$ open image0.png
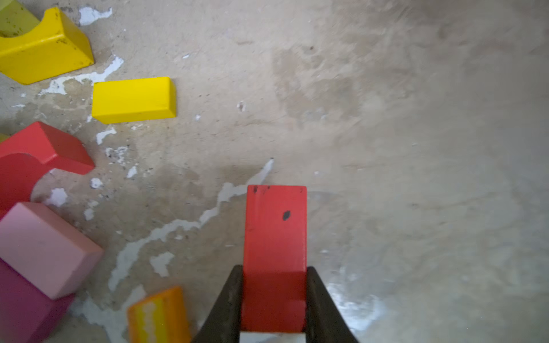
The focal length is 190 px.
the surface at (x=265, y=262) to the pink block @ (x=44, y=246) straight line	14.8 cm
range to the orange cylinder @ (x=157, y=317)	11.7 cm
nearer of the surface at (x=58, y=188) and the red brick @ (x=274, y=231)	The red brick @ (x=274, y=231)
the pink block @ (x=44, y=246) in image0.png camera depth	12.4 cm
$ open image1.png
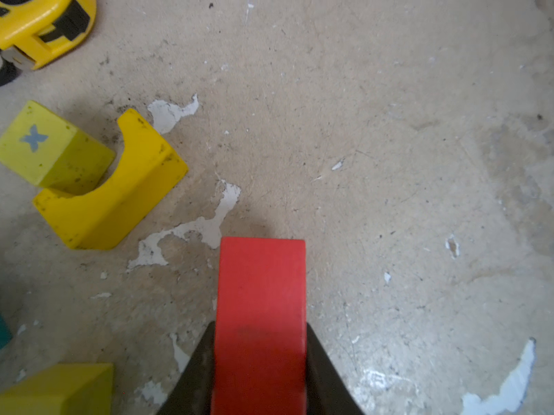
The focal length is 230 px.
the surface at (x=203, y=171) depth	12.7 cm
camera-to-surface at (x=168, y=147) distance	9.9 cm
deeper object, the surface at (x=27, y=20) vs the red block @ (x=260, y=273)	The surface at (x=27, y=20)
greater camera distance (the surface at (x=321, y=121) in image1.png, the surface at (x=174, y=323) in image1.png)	The surface at (x=321, y=121) in image1.png
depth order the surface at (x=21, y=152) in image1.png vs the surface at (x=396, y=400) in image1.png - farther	The surface at (x=396, y=400) in image1.png
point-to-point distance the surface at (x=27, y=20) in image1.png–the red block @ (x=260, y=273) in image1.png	17.0 cm
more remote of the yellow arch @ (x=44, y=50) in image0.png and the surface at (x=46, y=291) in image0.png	The yellow arch @ (x=44, y=50) in image0.png
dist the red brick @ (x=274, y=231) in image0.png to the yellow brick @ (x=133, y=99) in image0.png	14.8 cm
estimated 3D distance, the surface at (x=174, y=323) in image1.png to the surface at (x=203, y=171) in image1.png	7.5 cm
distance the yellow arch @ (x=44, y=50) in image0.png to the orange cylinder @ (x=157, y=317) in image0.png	20.2 cm
